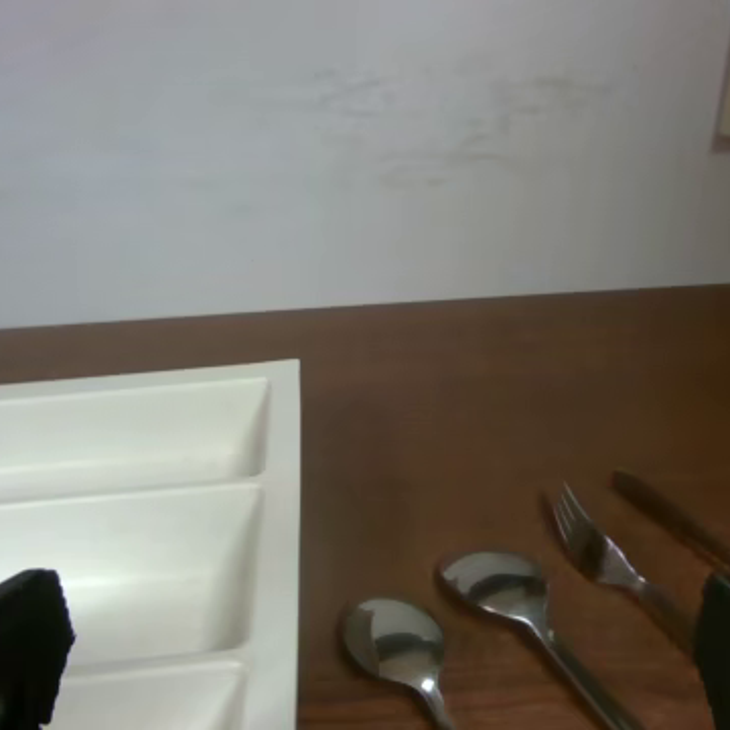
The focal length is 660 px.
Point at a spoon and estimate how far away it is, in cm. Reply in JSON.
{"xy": [390, 629], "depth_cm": 29.8}
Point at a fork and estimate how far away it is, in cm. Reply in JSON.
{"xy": [603, 564], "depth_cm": 32.3}
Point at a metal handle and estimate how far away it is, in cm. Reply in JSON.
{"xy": [593, 692], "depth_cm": 26.5}
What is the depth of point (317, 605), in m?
0.31
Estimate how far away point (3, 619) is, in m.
0.08
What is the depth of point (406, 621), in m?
0.30
